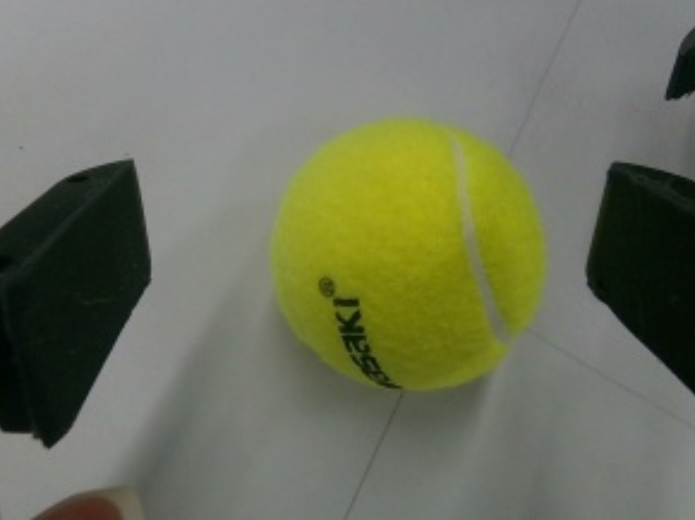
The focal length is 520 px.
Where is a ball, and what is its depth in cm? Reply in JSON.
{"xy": [408, 255], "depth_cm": 10.0}
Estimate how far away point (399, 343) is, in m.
0.104
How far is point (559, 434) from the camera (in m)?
0.152
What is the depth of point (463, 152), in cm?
11.1
